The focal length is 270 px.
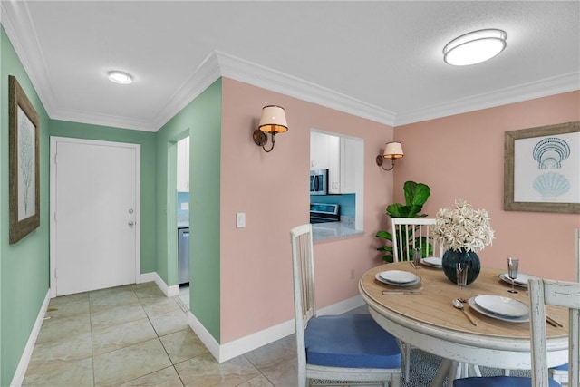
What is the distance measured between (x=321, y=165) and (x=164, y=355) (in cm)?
277

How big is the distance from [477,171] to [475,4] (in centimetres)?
191

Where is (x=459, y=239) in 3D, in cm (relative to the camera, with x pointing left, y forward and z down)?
(-91, 143, 25)

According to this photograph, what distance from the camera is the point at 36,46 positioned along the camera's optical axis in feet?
6.12

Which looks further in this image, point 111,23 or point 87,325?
point 87,325

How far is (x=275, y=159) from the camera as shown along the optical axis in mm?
2414

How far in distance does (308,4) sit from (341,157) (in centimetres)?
213

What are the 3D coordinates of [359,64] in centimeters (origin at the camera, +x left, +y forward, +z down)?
(-56, 217, -104)

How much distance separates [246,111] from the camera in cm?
222

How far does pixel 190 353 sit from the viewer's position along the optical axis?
2184 mm

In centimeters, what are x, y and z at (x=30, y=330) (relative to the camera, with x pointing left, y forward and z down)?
(209, 217, 110)

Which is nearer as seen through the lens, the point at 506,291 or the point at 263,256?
the point at 506,291

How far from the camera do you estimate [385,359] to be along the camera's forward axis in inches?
51.5

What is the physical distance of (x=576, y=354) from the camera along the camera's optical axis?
720 millimetres

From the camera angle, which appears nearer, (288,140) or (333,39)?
(333,39)

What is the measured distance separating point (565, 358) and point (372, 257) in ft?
7.80

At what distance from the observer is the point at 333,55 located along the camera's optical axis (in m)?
2.03

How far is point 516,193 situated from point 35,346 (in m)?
4.54

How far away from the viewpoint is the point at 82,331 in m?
2.52

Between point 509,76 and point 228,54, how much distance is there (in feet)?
7.90

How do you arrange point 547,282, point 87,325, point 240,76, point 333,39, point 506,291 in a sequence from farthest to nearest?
point 87,325 > point 240,76 > point 333,39 > point 506,291 > point 547,282

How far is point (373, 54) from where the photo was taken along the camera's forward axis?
2016mm

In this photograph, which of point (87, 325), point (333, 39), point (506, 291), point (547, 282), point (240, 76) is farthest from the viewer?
point (87, 325)
